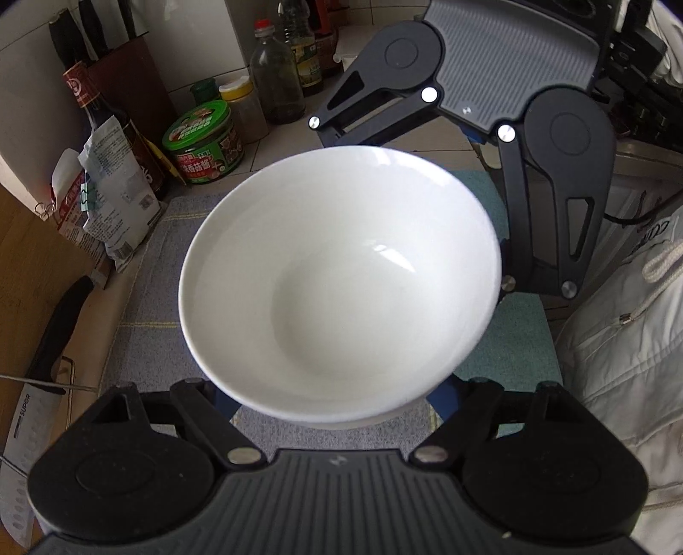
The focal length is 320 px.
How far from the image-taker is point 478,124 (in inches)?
4.29

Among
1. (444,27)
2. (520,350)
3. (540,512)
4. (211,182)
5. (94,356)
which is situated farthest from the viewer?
(211,182)

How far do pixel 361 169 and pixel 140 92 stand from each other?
416mm

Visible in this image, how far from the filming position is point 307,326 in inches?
5.28

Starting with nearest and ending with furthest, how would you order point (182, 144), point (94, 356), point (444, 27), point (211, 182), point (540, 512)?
point (540, 512) < point (444, 27) < point (94, 356) < point (182, 144) < point (211, 182)

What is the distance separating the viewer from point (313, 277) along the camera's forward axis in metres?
0.145

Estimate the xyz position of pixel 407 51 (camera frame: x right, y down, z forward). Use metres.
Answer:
(0.032, -0.109, 0.116)

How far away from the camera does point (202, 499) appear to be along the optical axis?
44 mm

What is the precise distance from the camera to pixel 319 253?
0.148m

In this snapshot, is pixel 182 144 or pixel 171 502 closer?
pixel 171 502

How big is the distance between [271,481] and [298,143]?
436 mm

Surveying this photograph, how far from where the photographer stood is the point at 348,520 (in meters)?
0.040

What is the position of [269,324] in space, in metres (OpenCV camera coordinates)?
(-0.029, 0.016, 0.130)

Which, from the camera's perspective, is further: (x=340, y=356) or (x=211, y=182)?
(x=211, y=182)

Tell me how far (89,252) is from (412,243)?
379mm

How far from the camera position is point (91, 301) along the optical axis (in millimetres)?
322

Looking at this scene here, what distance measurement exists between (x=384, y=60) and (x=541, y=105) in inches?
3.00

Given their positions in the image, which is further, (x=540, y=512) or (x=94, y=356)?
(x=94, y=356)

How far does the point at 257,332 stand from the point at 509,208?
0.369 ft

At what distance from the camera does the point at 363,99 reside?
0.138 m

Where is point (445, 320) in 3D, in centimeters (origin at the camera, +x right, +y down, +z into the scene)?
(4.0, 1.3, 11.4)

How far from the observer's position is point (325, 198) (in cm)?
14.0

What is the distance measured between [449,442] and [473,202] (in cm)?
7.7
